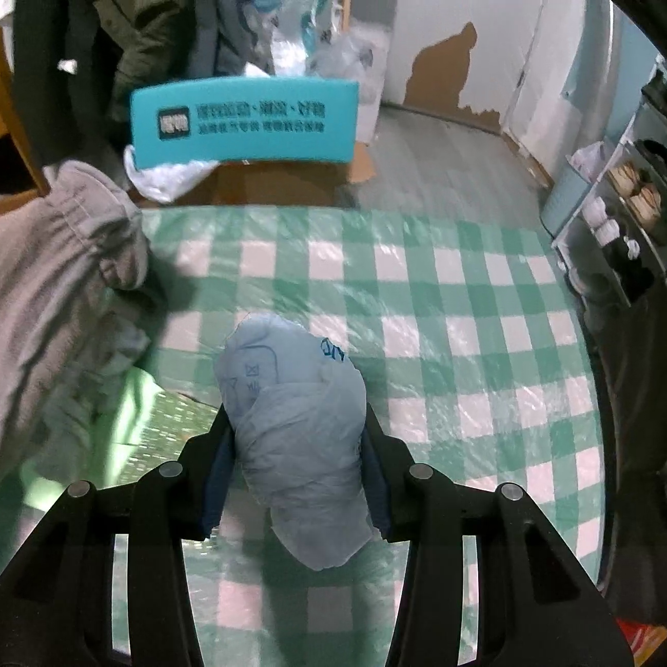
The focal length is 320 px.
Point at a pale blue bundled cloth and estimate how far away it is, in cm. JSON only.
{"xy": [294, 411], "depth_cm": 9.0}
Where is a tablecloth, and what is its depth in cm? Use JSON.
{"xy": [437, 308], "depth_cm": 25.9}
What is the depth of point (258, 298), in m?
0.26
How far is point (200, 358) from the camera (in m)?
0.24
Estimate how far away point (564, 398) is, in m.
0.21
